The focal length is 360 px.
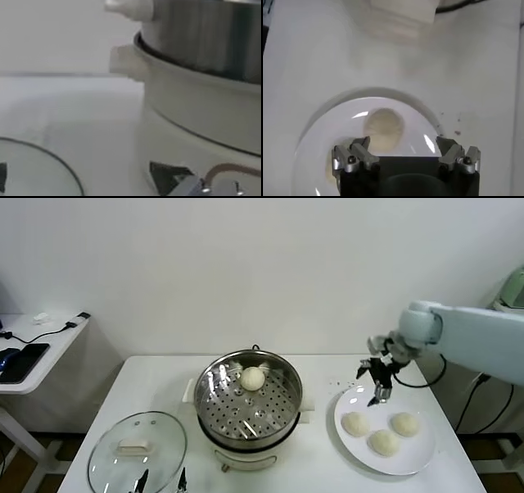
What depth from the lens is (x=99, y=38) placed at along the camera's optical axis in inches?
27.78

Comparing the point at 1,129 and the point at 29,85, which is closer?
the point at 1,129

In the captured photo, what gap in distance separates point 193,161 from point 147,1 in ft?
0.482

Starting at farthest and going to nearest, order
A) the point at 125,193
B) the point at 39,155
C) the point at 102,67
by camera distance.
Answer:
the point at 102,67 → the point at 39,155 → the point at 125,193

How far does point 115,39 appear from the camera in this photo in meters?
0.710

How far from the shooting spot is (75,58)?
2.344 feet

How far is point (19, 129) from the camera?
0.498 meters

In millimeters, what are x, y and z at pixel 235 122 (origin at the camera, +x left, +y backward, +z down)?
(-77, -291, 18)

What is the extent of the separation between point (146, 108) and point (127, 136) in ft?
0.418

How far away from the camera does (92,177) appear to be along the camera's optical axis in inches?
16.04

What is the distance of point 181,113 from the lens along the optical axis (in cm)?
32.5

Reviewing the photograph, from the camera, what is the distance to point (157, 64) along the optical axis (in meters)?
0.330

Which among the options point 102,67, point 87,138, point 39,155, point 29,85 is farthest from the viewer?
point 102,67

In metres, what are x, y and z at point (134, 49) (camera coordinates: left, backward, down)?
(-0.003, -0.381, -0.051)

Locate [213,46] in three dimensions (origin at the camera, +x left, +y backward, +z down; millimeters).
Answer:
(-60, -279, -38)

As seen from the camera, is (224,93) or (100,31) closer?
(224,93)

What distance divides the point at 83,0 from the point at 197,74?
44.3 centimetres

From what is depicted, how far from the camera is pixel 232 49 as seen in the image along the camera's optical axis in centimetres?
27.1

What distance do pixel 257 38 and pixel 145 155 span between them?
0.611 ft

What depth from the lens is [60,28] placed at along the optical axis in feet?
2.264

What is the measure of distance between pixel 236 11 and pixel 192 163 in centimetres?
13.4

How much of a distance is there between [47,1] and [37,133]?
294 mm
